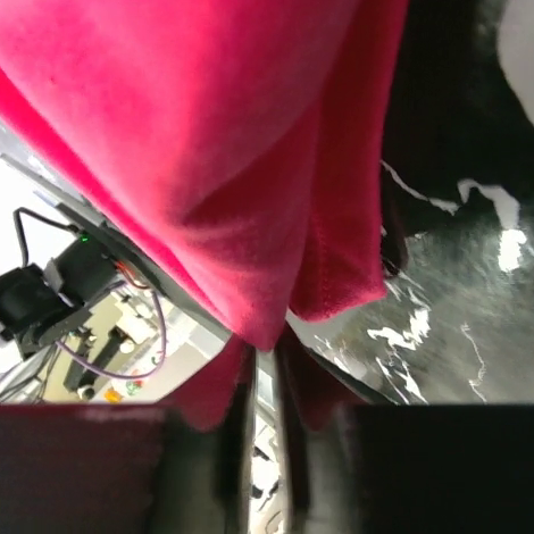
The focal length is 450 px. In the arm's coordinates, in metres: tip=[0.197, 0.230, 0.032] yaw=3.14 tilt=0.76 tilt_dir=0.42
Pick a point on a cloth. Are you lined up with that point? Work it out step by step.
Cloth: pixel (213, 114)
Spot straight below the gripper: (311, 270)
Error right in the picture ≈ -0.007 m
Error up in the picture ≈ 0.093 m
Picture right, in the arm's axes = (cos(yaw), sin(yaw)) = (cos(3.14), sin(3.14)) = (-1.000, 0.002)
Picture up, in the arm's axes = (-sin(yaw), cos(yaw)) = (-0.002, -1.000)
Move = error right × picture right + error up × picture up = -0.007 × (-1.000, 0.002) + 0.093 × (-0.002, -1.000) = (0.007, -0.093) m
Target = tip + move = (0.197, 0.230) + (0.007, -0.093) = (0.204, 0.137) m
Length of the move = √(0.007² + (-0.093)²) = 0.093 m
Lined up (within 0.02 m)? 0.093 ≥ 0.02, so no
